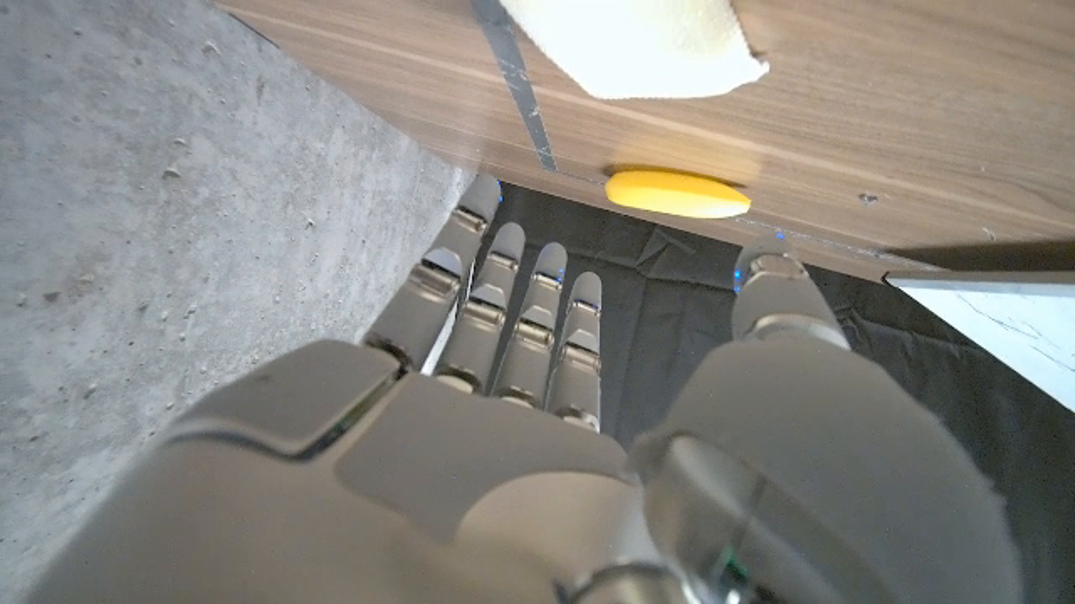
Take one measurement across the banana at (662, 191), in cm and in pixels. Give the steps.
True size ≈ 13.8 cm
Edges: (607, 183), (750, 205)
Size in pixels = √((750 - 607)² + (205 - 183)²) = 145 px
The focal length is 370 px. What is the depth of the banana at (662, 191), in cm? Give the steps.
Depth = focal length · true size / size in pixels = 370 · 13.8 / 145 = 35.2 cm
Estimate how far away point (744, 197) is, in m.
0.336
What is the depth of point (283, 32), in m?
0.276
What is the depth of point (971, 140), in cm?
17.2
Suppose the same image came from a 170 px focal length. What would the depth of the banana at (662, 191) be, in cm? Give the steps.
Depth = focal length · true size / size in pixels = 170 · 13.8 / 145 = 16.2 cm
